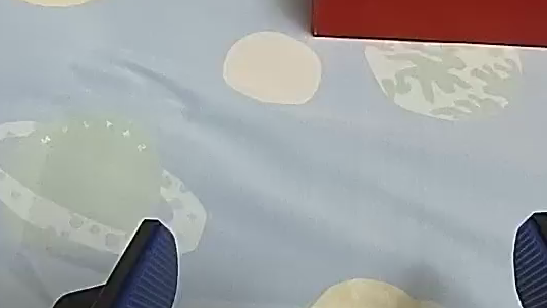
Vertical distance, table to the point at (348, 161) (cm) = 0.0
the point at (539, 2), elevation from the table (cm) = 2.2
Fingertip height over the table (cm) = 2.8
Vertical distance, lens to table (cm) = 15.2
